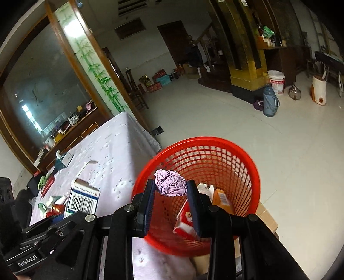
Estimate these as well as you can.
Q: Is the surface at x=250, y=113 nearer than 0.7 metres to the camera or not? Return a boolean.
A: false
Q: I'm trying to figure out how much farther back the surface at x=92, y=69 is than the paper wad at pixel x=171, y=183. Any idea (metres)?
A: 0.840
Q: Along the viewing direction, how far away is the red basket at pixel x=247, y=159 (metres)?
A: 0.176
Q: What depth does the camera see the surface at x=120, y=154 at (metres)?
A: 0.394
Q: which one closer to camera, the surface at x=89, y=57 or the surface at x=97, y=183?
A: surface at x=97, y=183
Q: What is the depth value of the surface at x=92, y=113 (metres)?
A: 1.055
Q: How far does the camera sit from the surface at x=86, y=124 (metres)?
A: 1.072
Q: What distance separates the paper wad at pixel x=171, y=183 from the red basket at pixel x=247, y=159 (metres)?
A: 0.134
